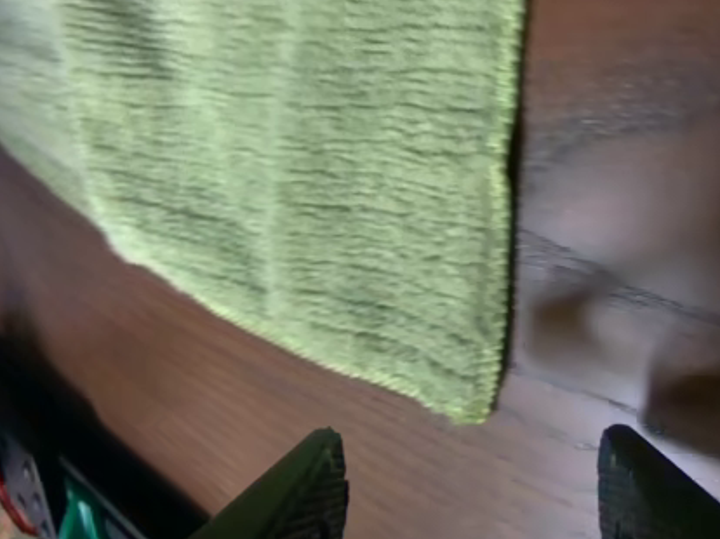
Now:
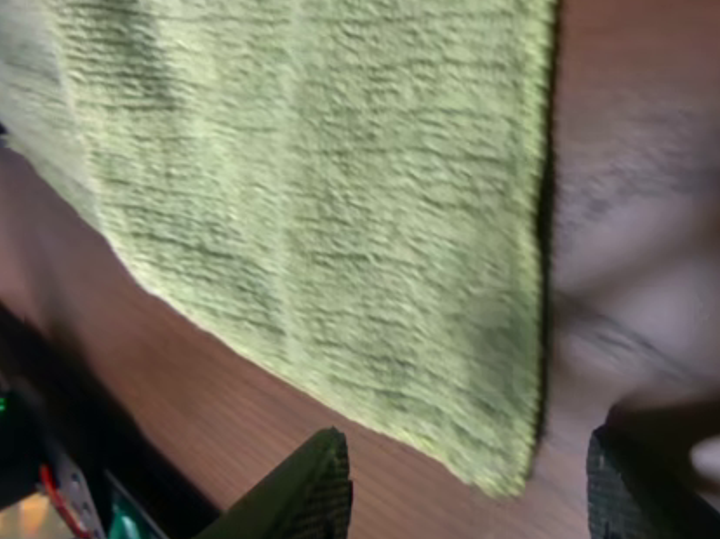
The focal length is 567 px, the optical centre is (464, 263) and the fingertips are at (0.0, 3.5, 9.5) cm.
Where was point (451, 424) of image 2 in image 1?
[425, 359]
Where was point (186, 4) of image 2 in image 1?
out of view
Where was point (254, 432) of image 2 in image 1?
[225, 403]
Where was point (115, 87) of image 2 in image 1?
[110, 55]
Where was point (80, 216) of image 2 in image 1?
[53, 192]
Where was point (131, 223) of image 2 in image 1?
[116, 187]
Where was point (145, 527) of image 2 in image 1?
[101, 512]
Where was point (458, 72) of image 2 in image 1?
[444, 34]
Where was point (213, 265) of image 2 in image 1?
[197, 227]
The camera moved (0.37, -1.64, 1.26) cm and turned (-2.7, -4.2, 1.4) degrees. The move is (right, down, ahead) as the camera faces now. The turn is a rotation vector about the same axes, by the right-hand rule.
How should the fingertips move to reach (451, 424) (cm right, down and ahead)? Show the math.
Same point in image 1: (425, 359)
Lens distortion: small
Corrected for the turn = (425, 359) rotated by (2.7, 4.2, -1.4) degrees = (469, 332)
Disparity in y = 332 − 424 = -92 px
Pixels from centre = 332 − 263 = 69 px
Depth = (focal length × move down − pixels from centre × move ahead) ÷ disparity = (567 × (-1.64) − 69 × 1.26) ÷ (-92) = (-929.88 − 86.94) ÷ (-92) = -1016.82 ÷ (-92) = 11.1 cm
Right of the camera = (x − centre x) × depth ÷ focal length = (451 − 464) × 11.1 ÷ 567 = -0.3 cm
Down from the camera = (y − centre y) × depth ÷ focal length = (424 − 263) × 11.1 ÷ 567 = 3.2 cm
Offset = (right, down, depth) − fingertips = (-0.3, 3.2, 11.1) − (0.0, 3.5, 9.5) = (-0.3, -0.3, 1.6) cm
Between the fingers? no
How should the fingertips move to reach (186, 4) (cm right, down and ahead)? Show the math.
Same point in image 1: out of view, so can't triangulate
Depth ≈ 12.8 cm
Right of the camera = (x − centre x) × depth ÷ focal length = (186 − 464) × 12.8 ÷ 567 = -6.3 cm
Down from the camera = (y − centre y) × depth ÷ focal length = (4 − 263) × 12.8 ÷ 567 = -5.8 cm
Offset = (right, down, depth) − fingertips = (-6.3, -5.8, 12.8) − (0.0, 3.5, 9.5) = (-6.3, -9.3, 3.3) cm
Between the fingers? no
